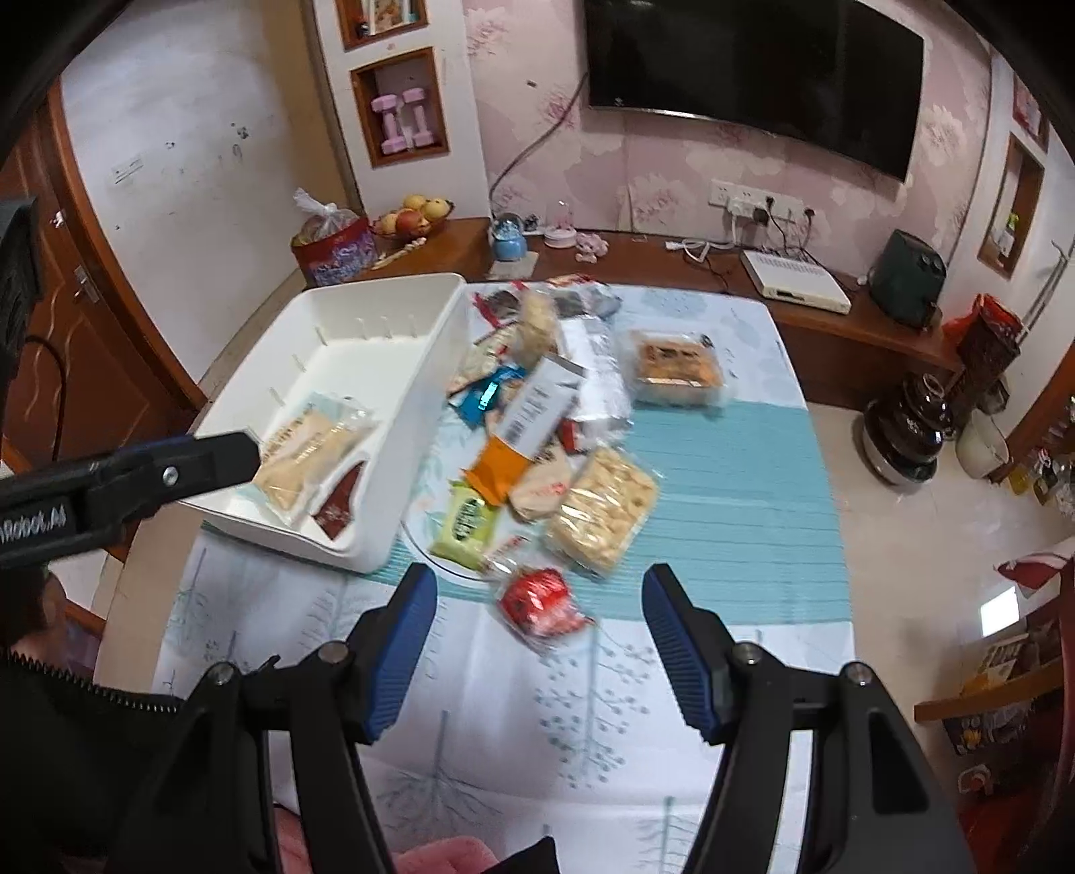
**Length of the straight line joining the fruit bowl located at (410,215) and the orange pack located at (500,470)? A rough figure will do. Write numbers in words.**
One thousand thirty-one millimetres

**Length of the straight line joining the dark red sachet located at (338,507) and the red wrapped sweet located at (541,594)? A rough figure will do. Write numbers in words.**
Two hundred seven millimetres

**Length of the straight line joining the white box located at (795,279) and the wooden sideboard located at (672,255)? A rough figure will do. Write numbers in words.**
Four hundred millimetres

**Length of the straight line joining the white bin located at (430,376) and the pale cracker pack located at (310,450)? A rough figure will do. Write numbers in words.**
One hundred thirty-nine millimetres

